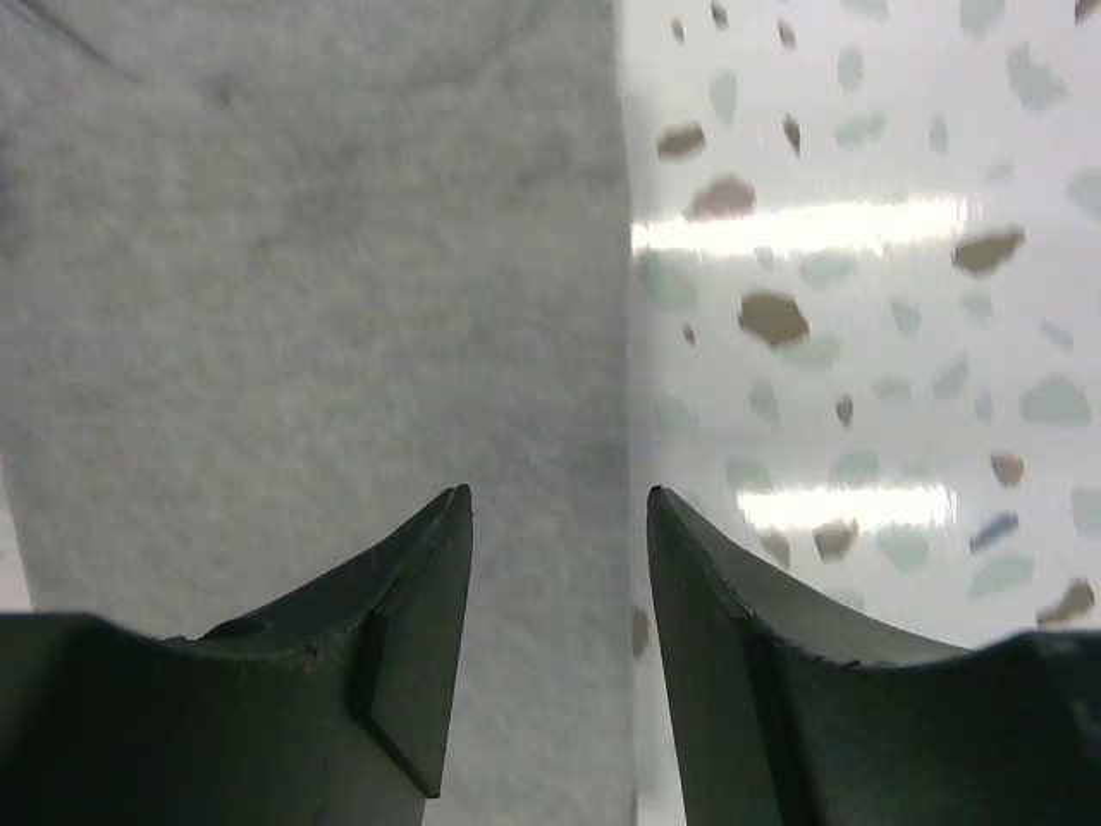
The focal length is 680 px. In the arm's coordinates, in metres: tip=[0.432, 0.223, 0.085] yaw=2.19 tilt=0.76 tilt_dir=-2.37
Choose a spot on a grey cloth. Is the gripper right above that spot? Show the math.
Grey cloth: pixel (315, 236)
Going straight down, the gripper lands at: (590, 453)
Gap right in the picture ≈ -0.088 m
Gap up in the picture ≈ 0.069 m
Picture right, in the arm's axes = (cos(yaw), sin(yaw)) = (cos(2.19), sin(2.19)) = (-0.580, 0.814)
Picture up, in the arm's axes = (-sin(yaw), cos(yaw)) = (-0.814, -0.580)
Move = gap right × picture right + gap up × picture up = -0.088 × (-0.580, 0.814) + 0.069 × (-0.814, -0.580) = (-0.005, -0.112) m
Goal = tip + move = (0.432, 0.223) + (-0.005, -0.112) = (0.427, 0.111) m
Length of the move = √((-0.005)² + (-0.112)²) = 0.112 m
Lined up (within 0.02 m)? 0.112 ≥ 0.02, so no
